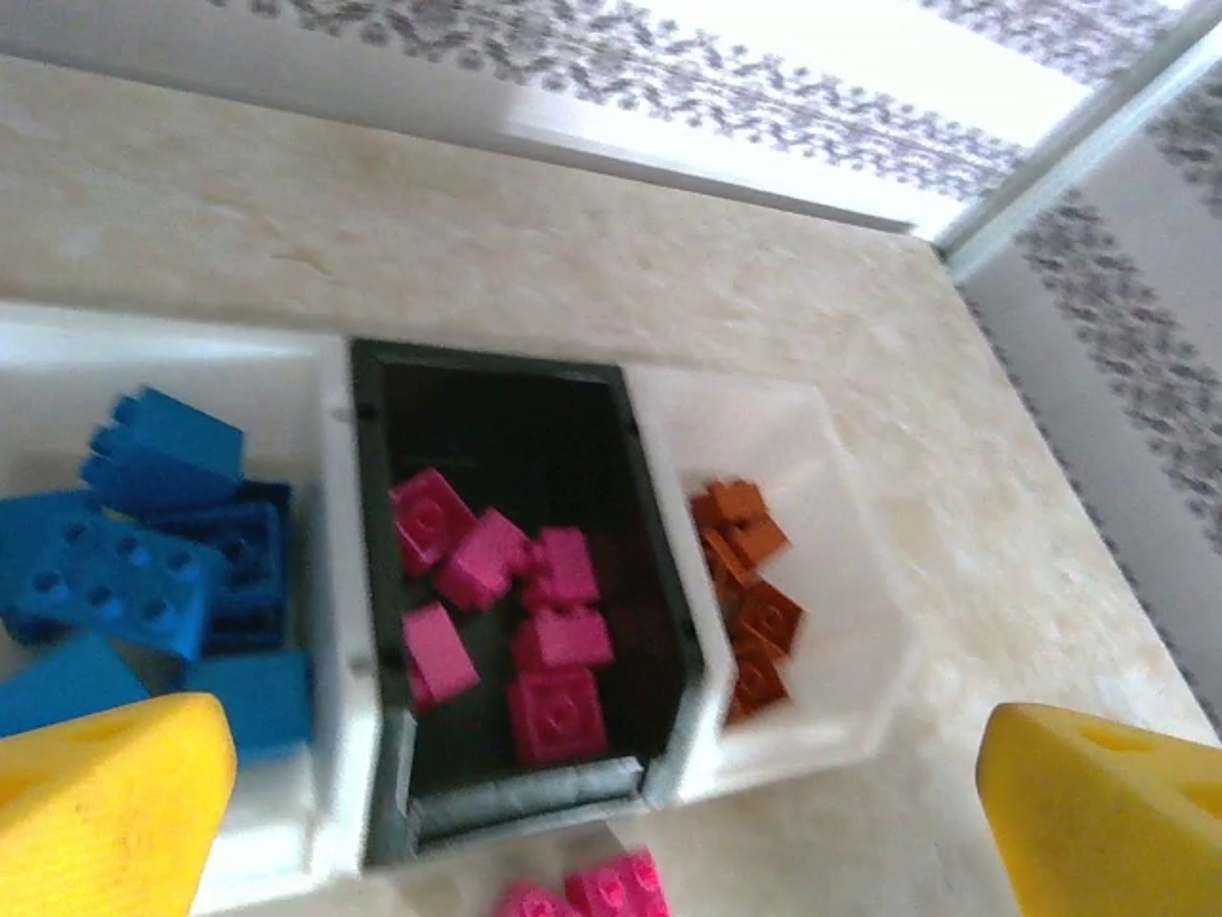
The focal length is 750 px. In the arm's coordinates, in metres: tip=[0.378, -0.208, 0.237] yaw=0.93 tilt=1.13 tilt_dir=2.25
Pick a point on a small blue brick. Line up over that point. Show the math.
Small blue brick: at (260, 688)
Where the gripper would land: (318, 885)
Error right in the image: about -0.031 m
Error up in the image: about 0.057 m
Image right, in the arm's axes = (cos(yaw), sin(yaw)) = (cos(0.93), sin(0.93)) = (0.598, 0.802)
Image up, in the arm's axes = (-sin(yaw), cos(yaw)) = (-0.802, 0.598)
Move = error right * image right + error up * image up = -0.031 * (0.598, 0.802) + 0.057 * (-0.802, 0.598) = (-0.064, 0.009) m
New position = tip + move = (0.378, -0.208) + (-0.064, 0.009) = (0.314, -0.199) m
Length of the move = sqrt((-0.064)^2 + 0.009^2) = 0.065 m
Lined up before the move (within 0.02 m)? 0.065 >= 0.02, so no
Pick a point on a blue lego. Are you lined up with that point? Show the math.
Blue lego: at (167, 457)
Where the gripper would land: (318, 885)
Error right in the image: about -0.080 m
Error up in the image: about 0.119 m
Image right, in the arm's axes = (cos(yaw), sin(yaw)) = (cos(0.93), sin(0.93)) = (0.598, 0.802)
Image up, in the arm's axes = (-sin(yaw), cos(yaw)) = (-0.802, 0.598)
Move = error right * image right + error up * image up = -0.080 * (0.598, 0.802) + 0.119 * (-0.802, 0.598) = (-0.143, 0.007) m
New position = tip + move = (0.378, -0.208) + (-0.143, 0.007) = (0.235, -0.201) m
Length of the move = sqrt((-0.143)^2 + 0.007^2) = 0.143 m
Lined up (within 0.02 m)? 0.143 >= 0.02, so no
